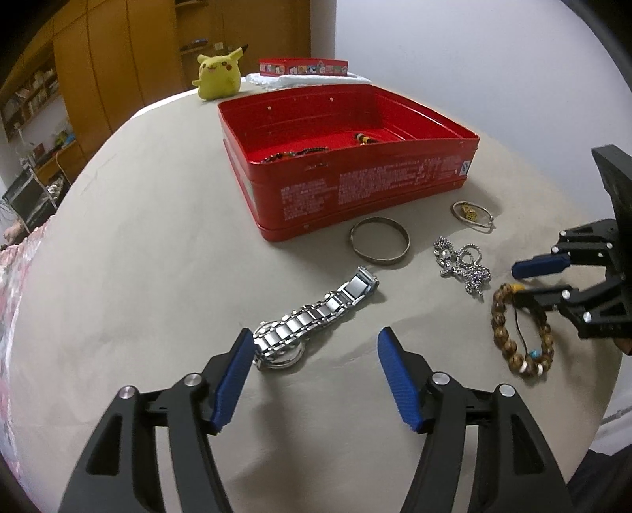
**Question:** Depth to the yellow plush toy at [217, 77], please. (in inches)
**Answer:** around 18.2 in

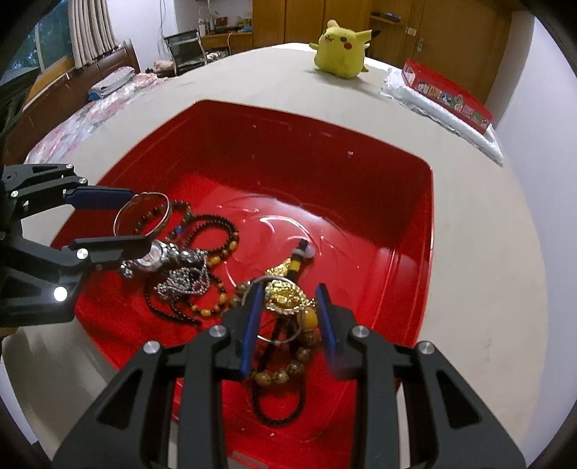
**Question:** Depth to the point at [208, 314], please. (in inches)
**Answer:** around 5.9 in

